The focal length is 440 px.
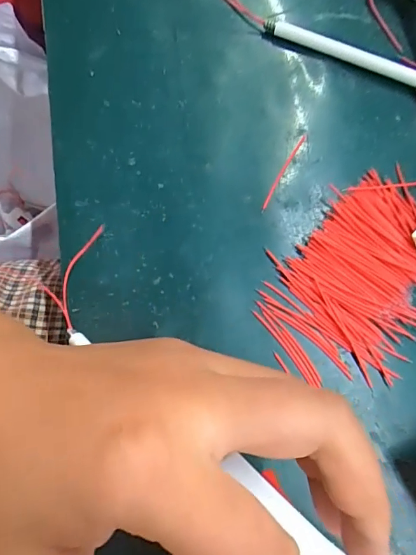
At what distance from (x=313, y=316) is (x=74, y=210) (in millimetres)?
144

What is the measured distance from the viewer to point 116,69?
0.872ft

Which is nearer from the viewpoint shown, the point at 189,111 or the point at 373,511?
the point at 373,511

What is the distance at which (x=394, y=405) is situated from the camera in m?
0.22

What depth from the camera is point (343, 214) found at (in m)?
0.24

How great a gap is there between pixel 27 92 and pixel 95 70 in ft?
1.16

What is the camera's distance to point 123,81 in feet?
0.86

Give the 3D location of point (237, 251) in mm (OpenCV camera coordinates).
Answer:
(16, -14, 238)

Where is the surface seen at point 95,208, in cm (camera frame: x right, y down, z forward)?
(-6.4, -3.9, 24.6)

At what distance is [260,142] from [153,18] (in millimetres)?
109

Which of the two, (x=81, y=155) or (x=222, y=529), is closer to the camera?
(x=222, y=529)

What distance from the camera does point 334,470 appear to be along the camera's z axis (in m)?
0.12

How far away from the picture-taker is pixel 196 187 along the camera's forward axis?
0.811 feet

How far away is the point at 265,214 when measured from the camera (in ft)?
0.80

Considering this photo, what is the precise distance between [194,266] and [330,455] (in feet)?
0.44

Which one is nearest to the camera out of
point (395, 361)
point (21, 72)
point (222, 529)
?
point (222, 529)

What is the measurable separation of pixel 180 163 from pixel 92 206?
0.06m

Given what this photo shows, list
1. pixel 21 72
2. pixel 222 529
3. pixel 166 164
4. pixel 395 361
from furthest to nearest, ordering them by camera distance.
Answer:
pixel 21 72 → pixel 166 164 → pixel 395 361 → pixel 222 529

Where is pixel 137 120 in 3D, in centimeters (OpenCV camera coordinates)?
(-4.1, -9.2, 25.6)

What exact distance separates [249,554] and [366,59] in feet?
0.84

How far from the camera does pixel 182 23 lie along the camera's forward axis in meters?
0.27

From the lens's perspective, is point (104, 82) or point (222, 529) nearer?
point (222, 529)

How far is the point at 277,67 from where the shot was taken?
26.7 centimetres
